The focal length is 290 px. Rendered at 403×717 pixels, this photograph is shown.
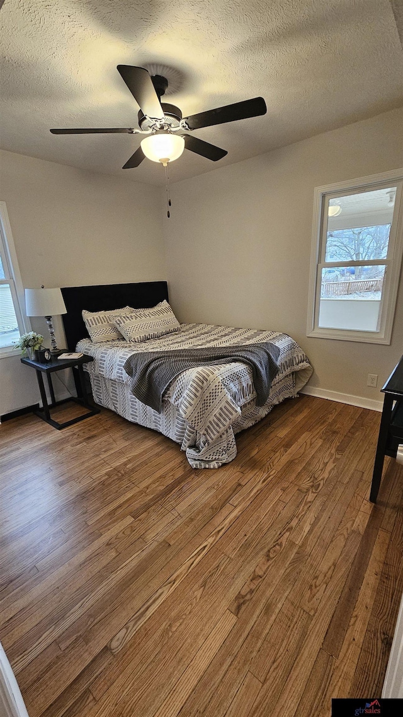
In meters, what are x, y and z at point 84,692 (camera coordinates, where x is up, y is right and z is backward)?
(-1.13, -0.40, -0.99)

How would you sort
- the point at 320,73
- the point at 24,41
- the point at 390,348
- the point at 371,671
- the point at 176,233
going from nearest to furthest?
1. the point at 371,671
2. the point at 24,41
3. the point at 320,73
4. the point at 390,348
5. the point at 176,233

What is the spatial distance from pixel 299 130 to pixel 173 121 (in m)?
1.22

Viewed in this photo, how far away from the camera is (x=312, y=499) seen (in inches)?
69.4

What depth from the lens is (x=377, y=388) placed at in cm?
278

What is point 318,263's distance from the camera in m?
2.88

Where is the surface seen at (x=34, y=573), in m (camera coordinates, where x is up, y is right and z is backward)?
(-1.04, -0.81, -1.40)

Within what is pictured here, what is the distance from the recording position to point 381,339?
8.65ft

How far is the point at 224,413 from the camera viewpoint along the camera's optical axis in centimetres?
205

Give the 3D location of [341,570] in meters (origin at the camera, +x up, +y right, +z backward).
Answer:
(-0.98, 0.65, -1.35)

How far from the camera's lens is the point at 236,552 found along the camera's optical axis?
146 centimetres

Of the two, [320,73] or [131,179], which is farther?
[131,179]

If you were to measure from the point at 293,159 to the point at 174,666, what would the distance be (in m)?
3.64

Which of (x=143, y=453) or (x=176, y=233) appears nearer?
(x=143, y=453)

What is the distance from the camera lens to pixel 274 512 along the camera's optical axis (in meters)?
1.68

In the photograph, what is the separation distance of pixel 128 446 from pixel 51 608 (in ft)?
3.98

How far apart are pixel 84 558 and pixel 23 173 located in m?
3.22

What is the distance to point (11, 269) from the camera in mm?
2818

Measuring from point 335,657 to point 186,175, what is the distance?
418 cm

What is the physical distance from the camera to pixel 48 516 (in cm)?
174

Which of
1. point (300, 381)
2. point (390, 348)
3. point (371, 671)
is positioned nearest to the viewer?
point (371, 671)

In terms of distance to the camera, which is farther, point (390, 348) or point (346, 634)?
point (390, 348)

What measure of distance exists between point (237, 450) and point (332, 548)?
95 cm
